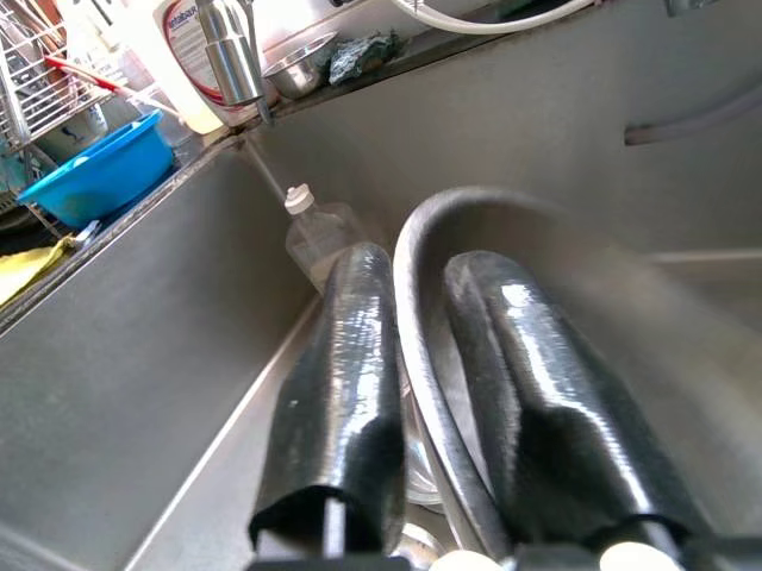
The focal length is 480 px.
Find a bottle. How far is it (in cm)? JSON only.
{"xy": [324, 231], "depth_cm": 47.9}
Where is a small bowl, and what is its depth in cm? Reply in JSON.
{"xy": [300, 71], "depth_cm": 44.9}
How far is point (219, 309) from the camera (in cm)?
49.8
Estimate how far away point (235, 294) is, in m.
0.51
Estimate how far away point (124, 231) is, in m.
0.43
